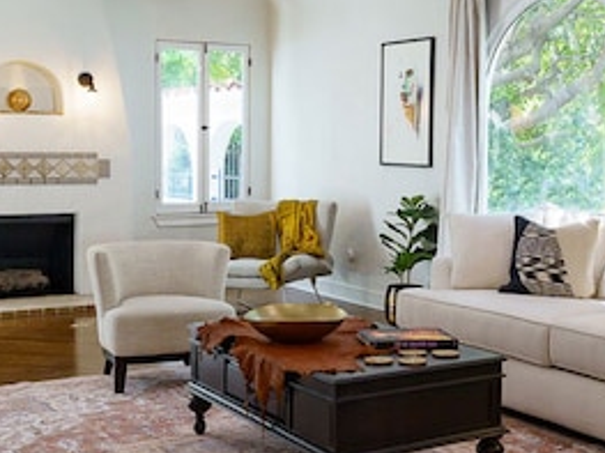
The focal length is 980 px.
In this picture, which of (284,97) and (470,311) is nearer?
(470,311)

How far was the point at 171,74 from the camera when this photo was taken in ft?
28.6

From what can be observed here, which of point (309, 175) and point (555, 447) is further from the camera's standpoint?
point (309, 175)

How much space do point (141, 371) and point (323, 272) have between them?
216 centimetres

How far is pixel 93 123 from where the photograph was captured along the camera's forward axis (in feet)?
26.5

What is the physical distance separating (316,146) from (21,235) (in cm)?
258

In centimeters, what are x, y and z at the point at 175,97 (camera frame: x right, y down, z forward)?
(-112, -115, 877)

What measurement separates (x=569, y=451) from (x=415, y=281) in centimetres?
335

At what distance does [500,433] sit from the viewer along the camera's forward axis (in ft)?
12.3

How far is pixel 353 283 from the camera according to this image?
821 centimetres

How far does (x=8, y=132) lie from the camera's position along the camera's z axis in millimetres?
7805

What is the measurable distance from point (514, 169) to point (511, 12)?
41.7 inches

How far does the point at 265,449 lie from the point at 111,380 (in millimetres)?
1545

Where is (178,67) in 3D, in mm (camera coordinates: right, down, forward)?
(-1099, -1416, 8768)

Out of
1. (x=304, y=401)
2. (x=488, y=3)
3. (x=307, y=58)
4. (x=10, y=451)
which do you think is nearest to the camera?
(x=304, y=401)

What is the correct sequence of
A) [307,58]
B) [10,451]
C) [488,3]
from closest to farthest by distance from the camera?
[10,451] < [488,3] < [307,58]

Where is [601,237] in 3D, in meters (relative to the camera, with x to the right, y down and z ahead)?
(1.61, 0.06, 5.19)

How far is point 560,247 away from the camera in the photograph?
5.12 meters

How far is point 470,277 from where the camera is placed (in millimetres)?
5367

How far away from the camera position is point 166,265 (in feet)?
18.3

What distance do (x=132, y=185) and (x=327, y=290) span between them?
192 cm

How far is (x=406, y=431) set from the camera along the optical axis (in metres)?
3.57

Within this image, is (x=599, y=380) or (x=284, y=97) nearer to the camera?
(x=599, y=380)
